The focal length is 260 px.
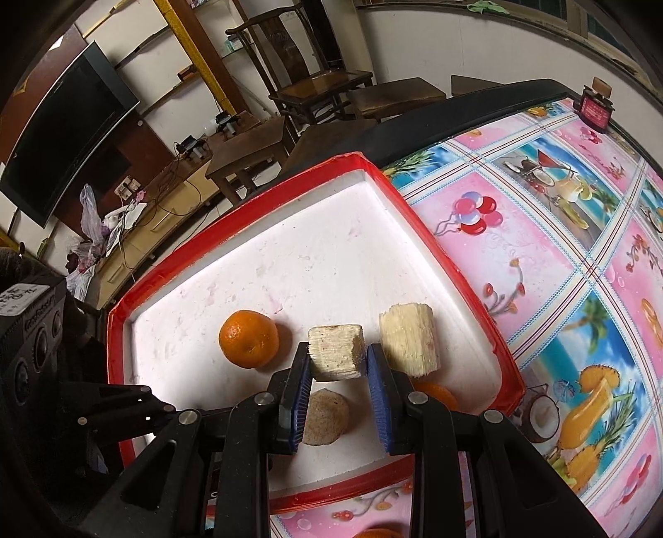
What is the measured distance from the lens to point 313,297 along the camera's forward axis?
17.1cm

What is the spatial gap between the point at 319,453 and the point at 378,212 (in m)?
0.173

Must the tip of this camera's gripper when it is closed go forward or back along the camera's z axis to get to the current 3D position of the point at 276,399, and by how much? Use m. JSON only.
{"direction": "back", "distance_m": 0.050}

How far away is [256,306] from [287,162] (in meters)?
0.684

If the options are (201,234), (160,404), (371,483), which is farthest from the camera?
(201,234)

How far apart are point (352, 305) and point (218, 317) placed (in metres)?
0.106

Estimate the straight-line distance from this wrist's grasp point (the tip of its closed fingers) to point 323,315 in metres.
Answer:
0.039

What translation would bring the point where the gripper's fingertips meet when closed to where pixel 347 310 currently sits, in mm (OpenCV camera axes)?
(5, -20, 32)

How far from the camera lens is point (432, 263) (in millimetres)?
152

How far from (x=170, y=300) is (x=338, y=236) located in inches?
6.68

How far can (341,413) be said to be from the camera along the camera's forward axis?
4.77 inches

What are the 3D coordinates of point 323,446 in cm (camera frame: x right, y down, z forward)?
(-0.9, 9.7, 13.0)

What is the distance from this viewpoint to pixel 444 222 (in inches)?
7.02

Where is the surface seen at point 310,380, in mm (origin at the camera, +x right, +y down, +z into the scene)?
(-12, 43, 109)

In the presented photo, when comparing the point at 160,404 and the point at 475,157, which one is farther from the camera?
the point at 475,157

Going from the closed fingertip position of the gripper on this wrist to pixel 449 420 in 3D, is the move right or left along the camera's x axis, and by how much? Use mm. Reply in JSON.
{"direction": "right", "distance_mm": 34}

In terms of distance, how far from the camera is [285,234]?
201 millimetres

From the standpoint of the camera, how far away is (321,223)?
196mm

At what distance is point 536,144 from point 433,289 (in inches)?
9.07

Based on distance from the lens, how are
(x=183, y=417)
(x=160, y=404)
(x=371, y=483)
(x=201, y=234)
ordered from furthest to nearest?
(x=201, y=234) > (x=160, y=404) > (x=371, y=483) > (x=183, y=417)

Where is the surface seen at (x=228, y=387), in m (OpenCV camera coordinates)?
(-0.078, 0.073, 0.158)

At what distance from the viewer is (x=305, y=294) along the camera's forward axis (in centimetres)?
17.3

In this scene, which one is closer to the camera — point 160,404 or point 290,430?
point 290,430

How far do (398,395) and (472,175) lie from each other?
20.0 centimetres

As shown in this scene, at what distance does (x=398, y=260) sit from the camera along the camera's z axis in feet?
0.548

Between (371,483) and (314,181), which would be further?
(314,181)

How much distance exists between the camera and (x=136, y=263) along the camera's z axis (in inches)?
54.76
